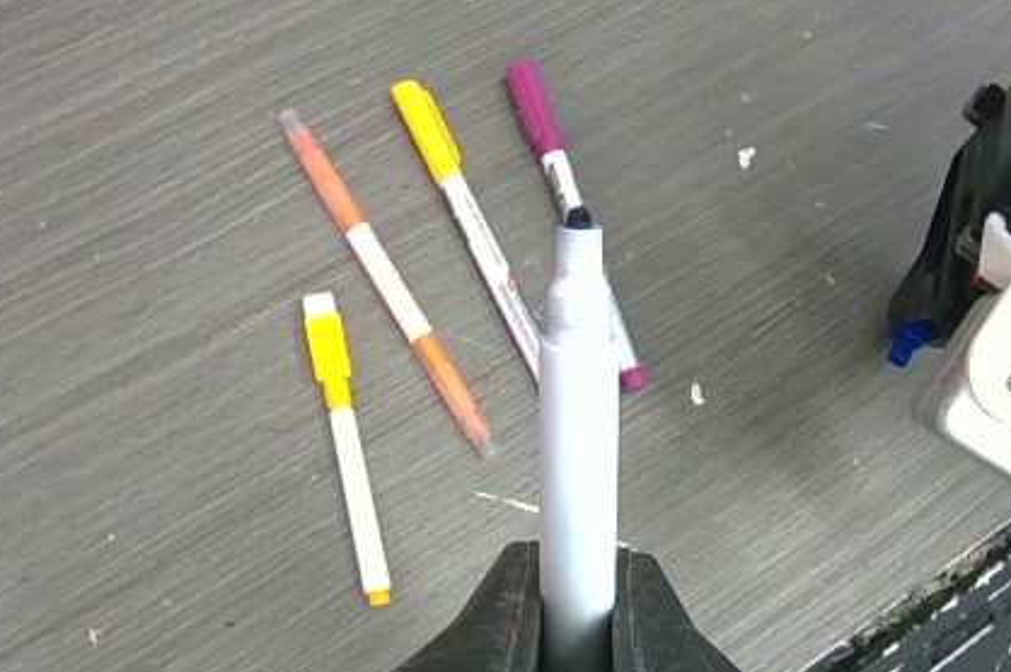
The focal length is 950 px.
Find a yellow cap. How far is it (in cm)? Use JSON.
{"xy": [419, 109], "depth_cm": 36.4}
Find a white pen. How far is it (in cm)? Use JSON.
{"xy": [579, 368], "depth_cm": 10.2}
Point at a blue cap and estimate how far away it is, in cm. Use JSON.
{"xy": [908, 334], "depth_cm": 37.9}
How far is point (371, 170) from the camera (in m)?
0.37
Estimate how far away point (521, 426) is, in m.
0.36
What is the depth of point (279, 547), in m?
0.34
